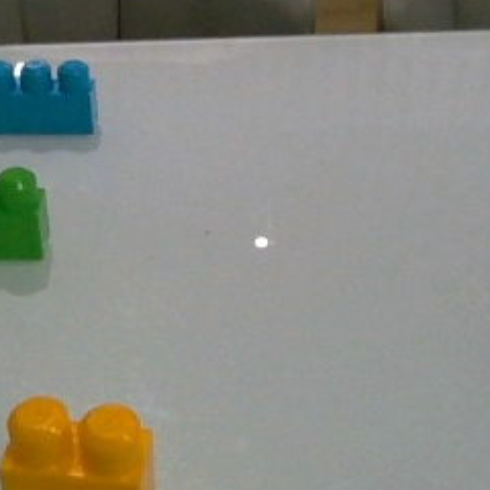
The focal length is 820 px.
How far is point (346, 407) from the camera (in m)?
0.431
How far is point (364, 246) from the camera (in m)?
0.555
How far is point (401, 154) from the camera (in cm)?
66.3
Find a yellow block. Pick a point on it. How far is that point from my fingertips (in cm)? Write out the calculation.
Where the fingertips would meet: at (225, 332), depth ≈ 10.2 cm
Yellow block: at (74, 476), depth ≈ 35.1 cm
Ahead = object depth - fingertip depth = 35.1 - 10.2 = 24.9 cm
Right of the fingertips ≈ -4.3 cm
Down from the fingertips ≈ 11.5 cm
Total distance = √(ahead² + right² + down²) = √(24.9² + (-4.3)² + 11.5²) = 27.8 cm
